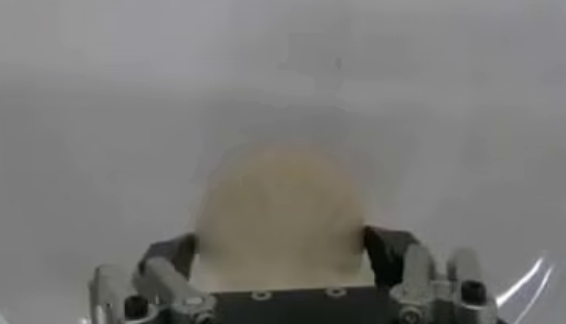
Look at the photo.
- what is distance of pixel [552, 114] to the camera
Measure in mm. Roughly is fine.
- 268 mm
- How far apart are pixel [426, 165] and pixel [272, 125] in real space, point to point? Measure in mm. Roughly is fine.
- 80 mm
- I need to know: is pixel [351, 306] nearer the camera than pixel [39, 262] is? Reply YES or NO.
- YES
